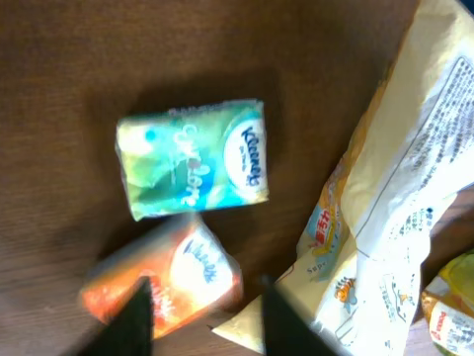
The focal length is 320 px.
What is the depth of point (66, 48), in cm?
17.0
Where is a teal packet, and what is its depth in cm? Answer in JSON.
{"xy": [190, 148], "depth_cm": 16.1}
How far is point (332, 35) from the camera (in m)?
0.189
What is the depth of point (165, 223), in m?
0.180
